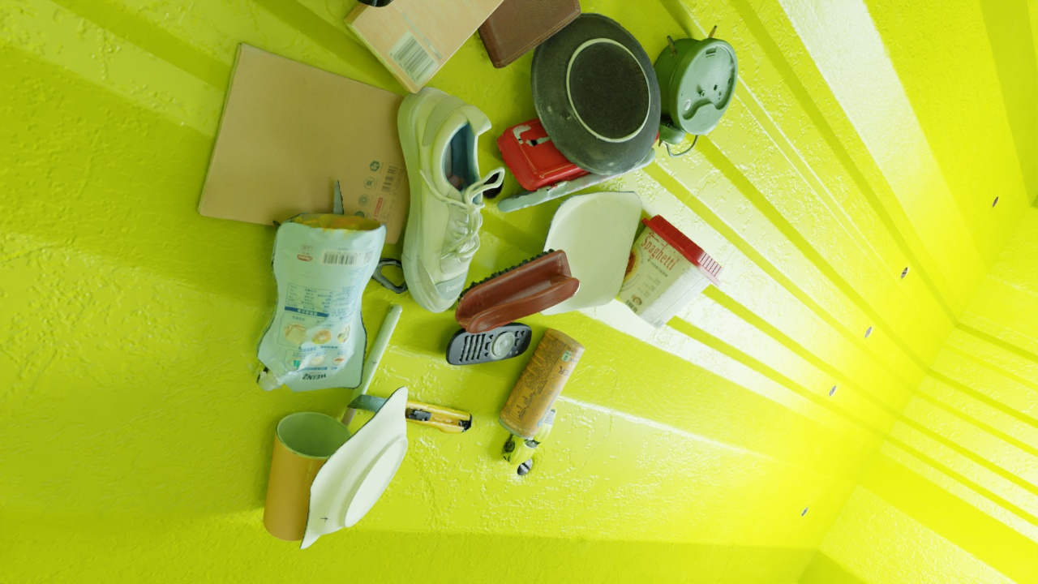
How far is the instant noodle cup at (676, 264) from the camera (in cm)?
103.4
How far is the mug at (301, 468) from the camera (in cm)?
78.9
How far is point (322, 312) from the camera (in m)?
0.698
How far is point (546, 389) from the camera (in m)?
0.969
